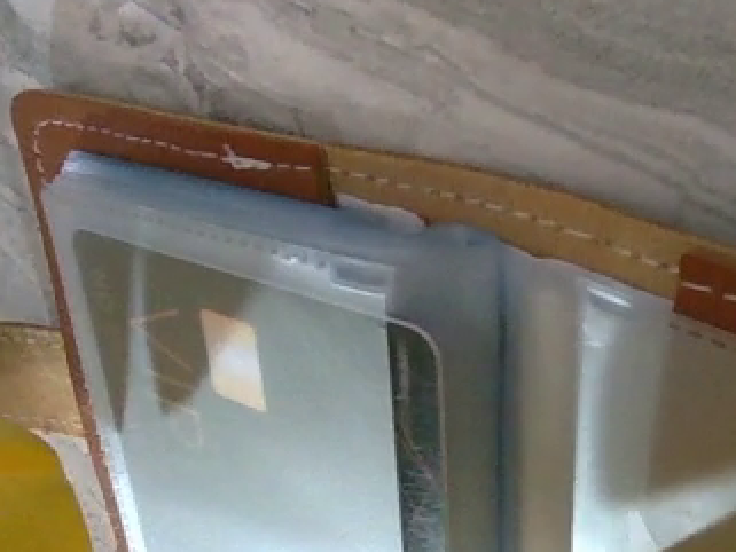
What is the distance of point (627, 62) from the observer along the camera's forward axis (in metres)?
0.07

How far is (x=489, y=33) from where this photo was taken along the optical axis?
0.272 ft

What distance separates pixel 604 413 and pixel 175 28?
0.228 ft

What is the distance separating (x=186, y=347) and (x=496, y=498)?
4.0 centimetres

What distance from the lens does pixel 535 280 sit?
0.265 feet

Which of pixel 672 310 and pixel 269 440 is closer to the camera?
pixel 672 310

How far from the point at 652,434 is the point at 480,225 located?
26 millimetres

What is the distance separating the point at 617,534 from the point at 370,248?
0.04m

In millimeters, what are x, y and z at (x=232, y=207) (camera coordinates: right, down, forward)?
(-14, -7, 100)

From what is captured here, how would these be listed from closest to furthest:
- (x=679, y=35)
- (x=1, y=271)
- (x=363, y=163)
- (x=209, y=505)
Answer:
(x=679, y=35)
(x=363, y=163)
(x=209, y=505)
(x=1, y=271)

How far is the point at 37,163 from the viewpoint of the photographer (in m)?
0.13

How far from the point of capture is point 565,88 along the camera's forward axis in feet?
0.26

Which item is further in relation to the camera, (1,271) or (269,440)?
(1,271)

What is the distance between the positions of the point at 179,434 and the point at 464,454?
0.04 meters

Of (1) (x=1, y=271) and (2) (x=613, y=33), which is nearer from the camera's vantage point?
(2) (x=613, y=33)

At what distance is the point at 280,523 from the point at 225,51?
55mm

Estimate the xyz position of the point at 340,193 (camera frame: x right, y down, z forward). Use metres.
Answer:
(-0.003, -0.009, 0.097)

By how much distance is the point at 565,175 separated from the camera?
83 mm

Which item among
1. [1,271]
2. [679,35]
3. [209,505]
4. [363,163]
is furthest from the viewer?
[1,271]

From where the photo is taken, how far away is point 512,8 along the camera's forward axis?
80 mm

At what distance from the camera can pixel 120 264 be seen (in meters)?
0.11

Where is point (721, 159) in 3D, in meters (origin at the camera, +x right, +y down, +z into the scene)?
(0.029, -0.010, 0.072)

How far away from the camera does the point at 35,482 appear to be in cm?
11.3
